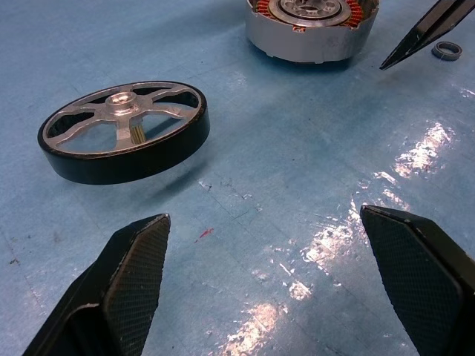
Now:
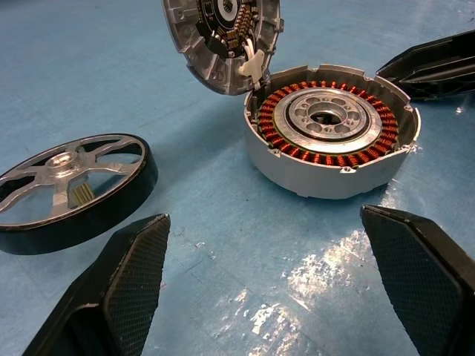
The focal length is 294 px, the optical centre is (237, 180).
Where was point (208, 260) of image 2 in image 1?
[254, 212]
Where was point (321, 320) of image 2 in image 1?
[361, 278]
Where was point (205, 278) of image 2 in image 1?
[251, 227]
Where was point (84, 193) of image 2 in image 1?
[141, 134]
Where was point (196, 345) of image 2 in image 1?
[242, 285]
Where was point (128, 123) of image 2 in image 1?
[175, 74]
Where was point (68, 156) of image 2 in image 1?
[127, 96]
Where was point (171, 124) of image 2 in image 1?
[218, 79]
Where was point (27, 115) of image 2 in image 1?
[74, 56]
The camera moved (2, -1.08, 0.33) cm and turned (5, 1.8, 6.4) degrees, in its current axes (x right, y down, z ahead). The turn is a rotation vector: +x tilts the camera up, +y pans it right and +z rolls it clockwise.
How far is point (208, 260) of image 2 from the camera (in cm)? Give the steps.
In image 1: (254, 212)
Lens distortion: small
Corrected for the turn = (254, 212) rotated by (-5, -1.8, -6.4) degrees = (250, 237)
Parallax in x = 250 − 208 = 42 px
Pixels from centre = 250 − 237 = 13 px
Depth = (focal length × move right − pixels from centre × move ahead) / parallax = (294 × 2 − 13 × 0.33) / 42 = (588 − 4.29) / 42 = 583.71 / 42 = 13.9 cm
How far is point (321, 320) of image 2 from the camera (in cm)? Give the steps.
In image 1: (361, 278)
Lens distortion: small
Corrected for the turn = (361, 278) rotated by (-5, -1.8, -6.4) degrees = (366, 291)
Parallax in x = 366 − 321 = 45 px
Pixels from centre = 366 − 237 = 129 px
Depth = (focal length × move right − pixels from centre × move ahead) / parallax = (294 × 2 − 129 × 0.33) / 45 = (588 − 42.57) / 45 = 545.43 / 45 = 12.1 cm
